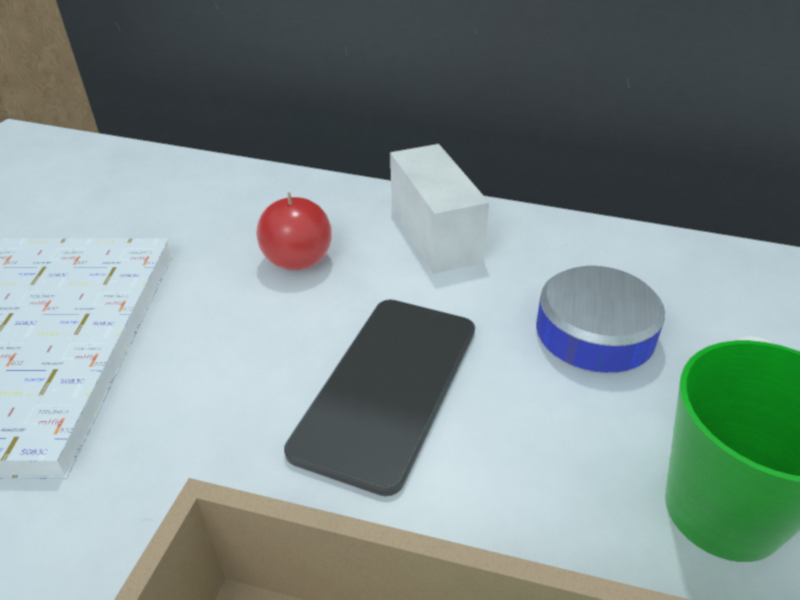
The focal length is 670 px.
Query: please estimate depth for the spot at pixel (x=139, y=579)
Result: approx. 10.7 inches
Query: depth check: the phone seen at (x=382, y=398) beyond the block seen at (x=439, y=208)?
Result: no
Query: What distance separates the can seen at (x=599, y=319) from the camera?
Result: approx. 17.7 inches
Query: Estimate the camera's range to the cup seen at (x=752, y=424).
Result: approx. 14.8 inches
Query: depth of the spot at pixel (x=215, y=474)
Result: approx. 15.7 inches
Query: camera to the spot at pixel (x=451, y=244) longer than camera to the spot at pixel (x=235, y=425)?
Result: yes
Query: What's the distance to the spot at pixel (x=491, y=212) from the camera position?
Result: approx. 24.3 inches
